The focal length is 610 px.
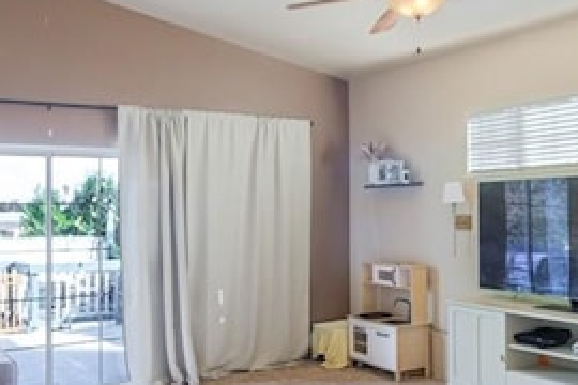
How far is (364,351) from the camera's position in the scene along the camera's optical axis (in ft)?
17.5

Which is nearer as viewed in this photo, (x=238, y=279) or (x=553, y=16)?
(x=553, y=16)

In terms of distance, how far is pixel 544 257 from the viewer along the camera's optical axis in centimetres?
429

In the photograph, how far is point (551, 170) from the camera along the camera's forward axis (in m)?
4.59

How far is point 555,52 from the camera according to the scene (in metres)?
4.59

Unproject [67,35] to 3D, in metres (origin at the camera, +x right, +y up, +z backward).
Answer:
(-1.73, 1.21, -4.62)

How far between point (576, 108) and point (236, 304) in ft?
9.71

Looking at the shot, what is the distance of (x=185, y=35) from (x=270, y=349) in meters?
2.84

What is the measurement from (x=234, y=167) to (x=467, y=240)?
2.00 m

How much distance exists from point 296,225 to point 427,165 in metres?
1.25

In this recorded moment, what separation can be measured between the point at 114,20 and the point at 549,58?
10.7ft

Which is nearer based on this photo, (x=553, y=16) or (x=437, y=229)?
(x=553, y=16)

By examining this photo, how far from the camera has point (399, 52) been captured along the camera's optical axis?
17.5 ft

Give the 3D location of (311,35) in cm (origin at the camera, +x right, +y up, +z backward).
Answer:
(15, 127, -510)

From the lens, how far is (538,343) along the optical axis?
164 inches

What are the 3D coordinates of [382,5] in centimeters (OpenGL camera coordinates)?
(62, 130, -445)

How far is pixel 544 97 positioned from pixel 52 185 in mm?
3717

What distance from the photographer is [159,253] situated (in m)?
4.86

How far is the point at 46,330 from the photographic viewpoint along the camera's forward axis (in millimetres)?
4592

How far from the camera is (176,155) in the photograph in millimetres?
4965
